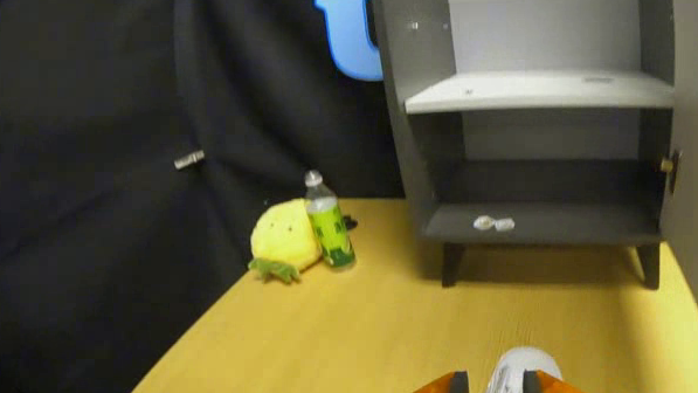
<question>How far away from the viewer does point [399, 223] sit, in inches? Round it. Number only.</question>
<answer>32</answer>
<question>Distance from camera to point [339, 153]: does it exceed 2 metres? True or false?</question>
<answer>False</answer>
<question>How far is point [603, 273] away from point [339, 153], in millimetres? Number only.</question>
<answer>683</answer>
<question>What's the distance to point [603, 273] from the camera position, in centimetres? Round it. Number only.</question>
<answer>48</answer>
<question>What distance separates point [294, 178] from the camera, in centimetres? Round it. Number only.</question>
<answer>105</answer>
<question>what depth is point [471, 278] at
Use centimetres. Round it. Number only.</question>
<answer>58</answer>
